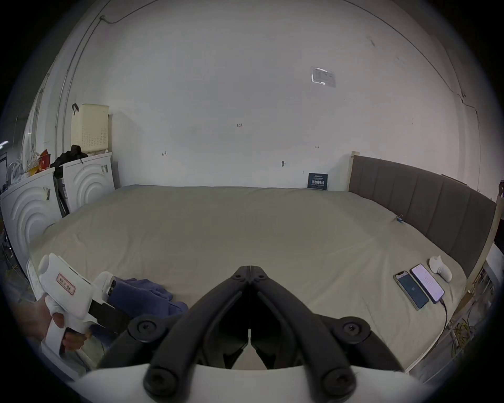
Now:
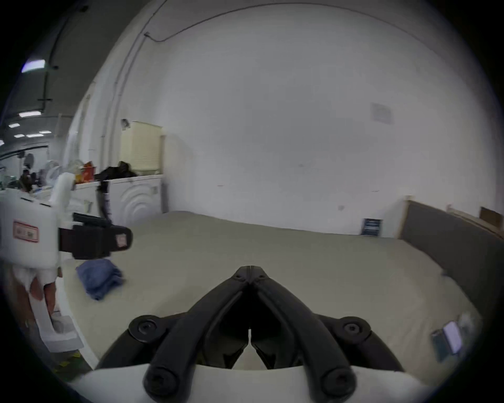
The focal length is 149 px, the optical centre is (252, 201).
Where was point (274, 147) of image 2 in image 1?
[213, 110]
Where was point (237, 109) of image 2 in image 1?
[179, 79]
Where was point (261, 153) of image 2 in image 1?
[201, 117]
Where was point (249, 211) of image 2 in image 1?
[194, 175]
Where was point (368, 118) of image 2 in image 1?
[310, 80]
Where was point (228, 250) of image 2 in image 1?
[169, 206]
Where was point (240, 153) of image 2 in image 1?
[181, 120]
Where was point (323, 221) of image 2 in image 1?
[265, 177]
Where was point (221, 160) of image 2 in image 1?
[164, 129]
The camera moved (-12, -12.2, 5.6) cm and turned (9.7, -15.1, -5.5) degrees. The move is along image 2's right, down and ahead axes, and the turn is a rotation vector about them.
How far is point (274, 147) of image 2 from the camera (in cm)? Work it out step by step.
Match in image 1: (213, 110)
Lens distortion: too large to triangulate
Depth by eye ≈ 103.8 cm
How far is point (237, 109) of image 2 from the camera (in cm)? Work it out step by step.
Match in image 1: (179, 79)
Lens distortion: too large to triangulate
Depth by eye ≈ 105.9 cm
